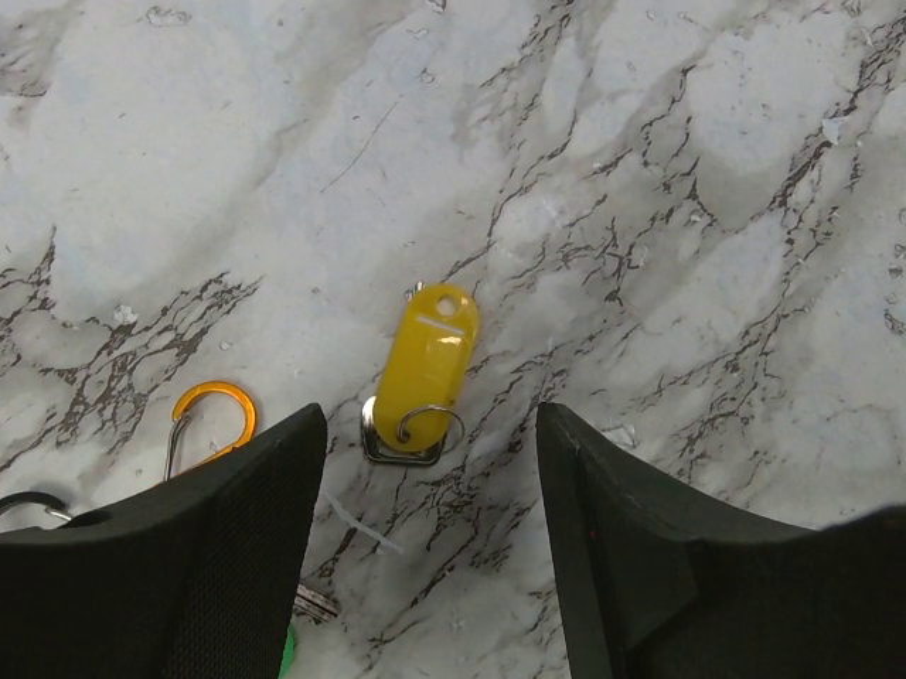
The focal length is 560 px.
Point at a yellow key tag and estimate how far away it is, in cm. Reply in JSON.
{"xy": [411, 413], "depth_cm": 15.4}
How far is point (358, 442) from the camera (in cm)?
16.0
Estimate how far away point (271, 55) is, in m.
0.163
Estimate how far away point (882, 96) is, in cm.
18.0
